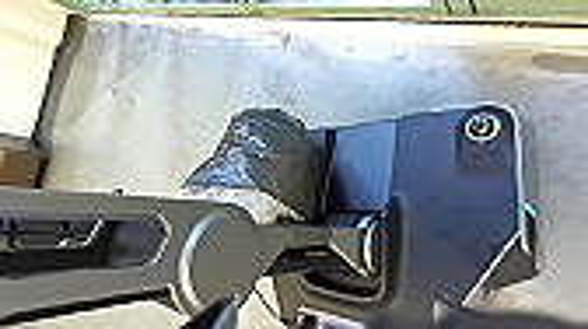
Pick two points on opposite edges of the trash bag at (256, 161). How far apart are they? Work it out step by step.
Actual span ~ 22.2 cm
Opposite edges: (218, 148), (317, 182)
Span in pixels = sqrt((317 - 218)**2 + (182 - 148)**2) = 105 px
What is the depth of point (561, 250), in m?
0.687
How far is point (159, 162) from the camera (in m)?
1.803
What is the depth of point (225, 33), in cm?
160.6
